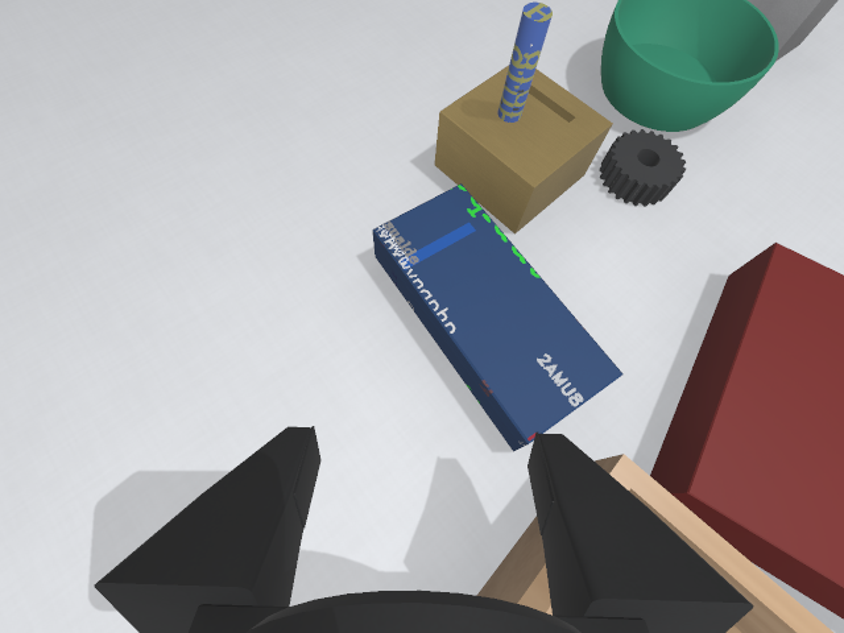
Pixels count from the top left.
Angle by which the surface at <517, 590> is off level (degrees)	90
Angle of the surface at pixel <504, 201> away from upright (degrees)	0
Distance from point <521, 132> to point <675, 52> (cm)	16.1
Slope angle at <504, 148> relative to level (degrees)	0
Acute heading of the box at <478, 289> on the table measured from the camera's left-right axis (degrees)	56
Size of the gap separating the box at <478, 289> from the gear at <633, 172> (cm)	8.0
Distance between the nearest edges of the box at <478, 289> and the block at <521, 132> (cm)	1.4
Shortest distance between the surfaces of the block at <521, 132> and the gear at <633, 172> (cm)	0.8
